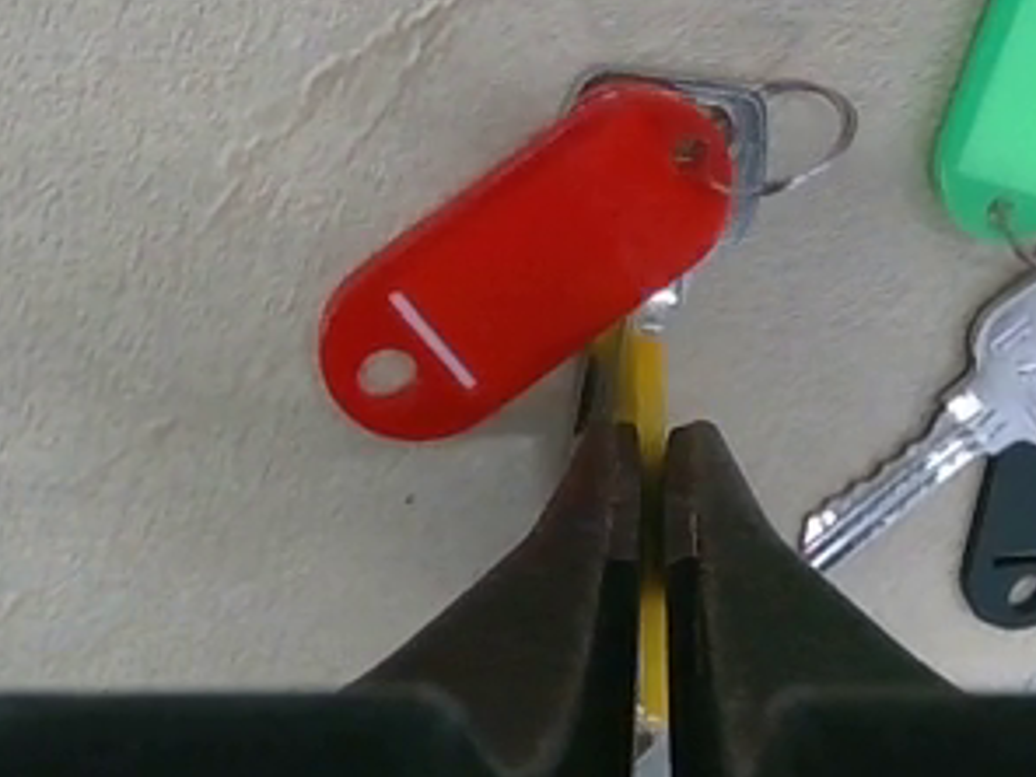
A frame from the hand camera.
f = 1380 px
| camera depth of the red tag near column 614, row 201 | 5.6 inches |
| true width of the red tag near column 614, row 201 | 0.8 inches |
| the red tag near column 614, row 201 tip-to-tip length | 1.9 inches |
